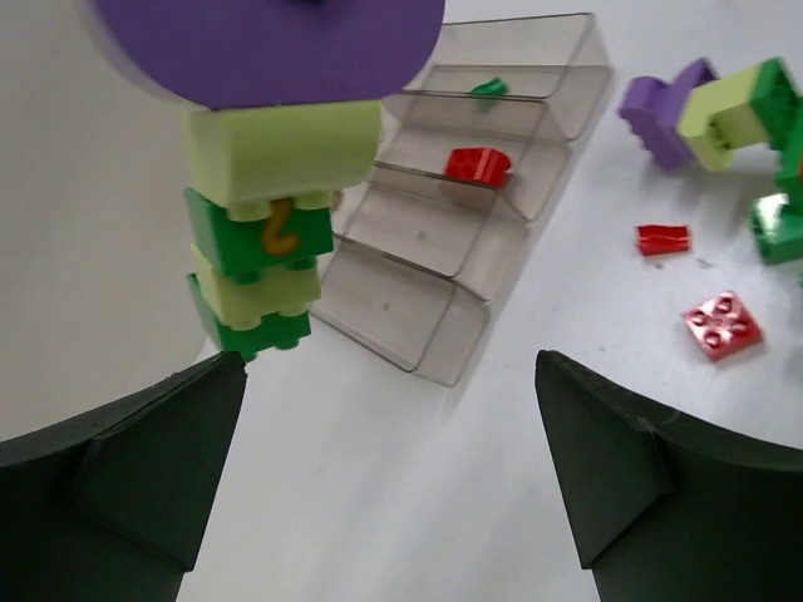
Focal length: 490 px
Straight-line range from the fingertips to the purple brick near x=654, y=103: 28.5 cm.
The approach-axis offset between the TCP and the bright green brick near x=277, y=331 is 1.7 cm.
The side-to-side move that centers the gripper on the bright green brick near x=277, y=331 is 3.7 cm to the left.
